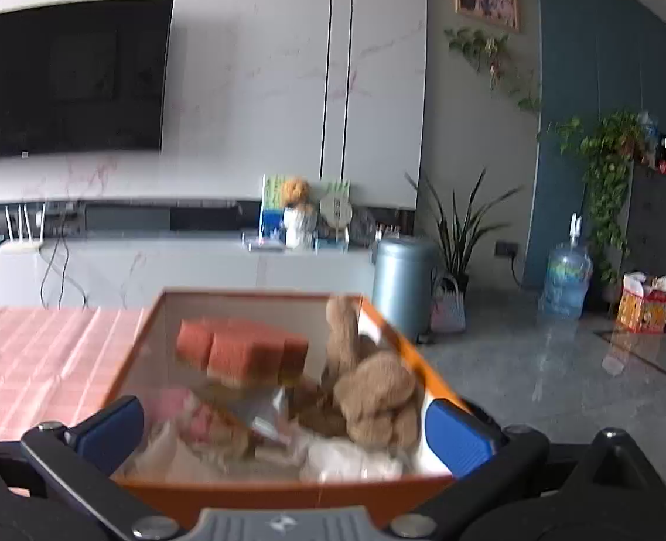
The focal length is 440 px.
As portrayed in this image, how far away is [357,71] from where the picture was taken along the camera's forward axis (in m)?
1.864

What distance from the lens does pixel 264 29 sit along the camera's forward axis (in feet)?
5.614

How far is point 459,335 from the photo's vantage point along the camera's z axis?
6.116 feet

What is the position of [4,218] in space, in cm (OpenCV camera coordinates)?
(-143.7, -25.6, 153.7)

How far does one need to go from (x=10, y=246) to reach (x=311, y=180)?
1.334 m

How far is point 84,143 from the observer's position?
1523mm

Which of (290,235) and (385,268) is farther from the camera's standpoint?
(290,235)

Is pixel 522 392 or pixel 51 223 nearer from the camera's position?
pixel 522 392

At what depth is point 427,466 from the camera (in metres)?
0.279

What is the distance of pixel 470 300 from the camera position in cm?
230.1

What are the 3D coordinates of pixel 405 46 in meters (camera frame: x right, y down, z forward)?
(0.365, -1.073, 1.895)

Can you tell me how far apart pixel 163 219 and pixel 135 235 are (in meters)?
0.140

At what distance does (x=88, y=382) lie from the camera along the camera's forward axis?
0.425 metres

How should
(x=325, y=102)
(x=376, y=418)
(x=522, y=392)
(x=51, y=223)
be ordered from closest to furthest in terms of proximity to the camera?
(x=376, y=418) < (x=522, y=392) < (x=51, y=223) < (x=325, y=102)

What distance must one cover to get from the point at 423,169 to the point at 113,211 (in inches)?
56.93

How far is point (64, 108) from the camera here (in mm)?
1459

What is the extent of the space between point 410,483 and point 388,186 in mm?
1934

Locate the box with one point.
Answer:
(269, 487)
